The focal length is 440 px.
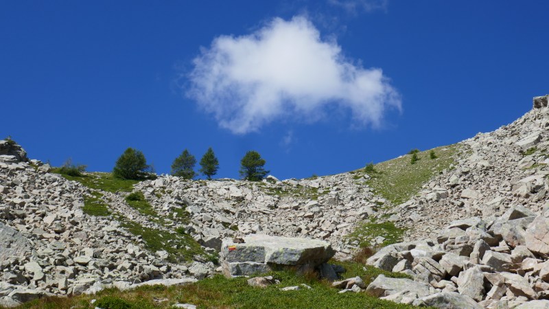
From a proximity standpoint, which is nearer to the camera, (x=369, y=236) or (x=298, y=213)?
(x=369, y=236)

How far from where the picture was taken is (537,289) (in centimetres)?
2011

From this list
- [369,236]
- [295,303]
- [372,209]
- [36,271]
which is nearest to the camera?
[295,303]

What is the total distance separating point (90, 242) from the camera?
102 ft

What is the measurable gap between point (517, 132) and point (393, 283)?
43.8 m

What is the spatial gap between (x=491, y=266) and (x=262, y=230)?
25259 millimetres

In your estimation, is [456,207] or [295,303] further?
[456,207]

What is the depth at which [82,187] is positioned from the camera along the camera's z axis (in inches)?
1933

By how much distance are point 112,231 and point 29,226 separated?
5.85 metres

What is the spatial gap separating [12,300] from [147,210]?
25398 millimetres

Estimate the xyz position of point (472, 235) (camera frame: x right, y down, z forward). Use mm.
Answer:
(12824, 5268, 28469)

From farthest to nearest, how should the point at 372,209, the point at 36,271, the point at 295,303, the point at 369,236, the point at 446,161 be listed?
the point at 446,161 > the point at 372,209 > the point at 369,236 > the point at 36,271 > the point at 295,303

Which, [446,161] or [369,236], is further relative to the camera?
[446,161]

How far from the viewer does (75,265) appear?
2727cm

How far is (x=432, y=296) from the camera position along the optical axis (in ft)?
62.8

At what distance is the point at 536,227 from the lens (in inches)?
976

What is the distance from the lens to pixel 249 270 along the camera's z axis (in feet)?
80.9

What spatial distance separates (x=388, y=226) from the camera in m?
42.8

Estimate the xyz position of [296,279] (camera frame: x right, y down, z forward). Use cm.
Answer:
(115, 665, 2333)

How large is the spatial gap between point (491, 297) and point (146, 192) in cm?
4226

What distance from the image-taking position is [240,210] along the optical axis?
52125 mm

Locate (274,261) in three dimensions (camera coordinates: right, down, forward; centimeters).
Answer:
(-2, 604, 2473)

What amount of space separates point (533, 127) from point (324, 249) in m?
42.9
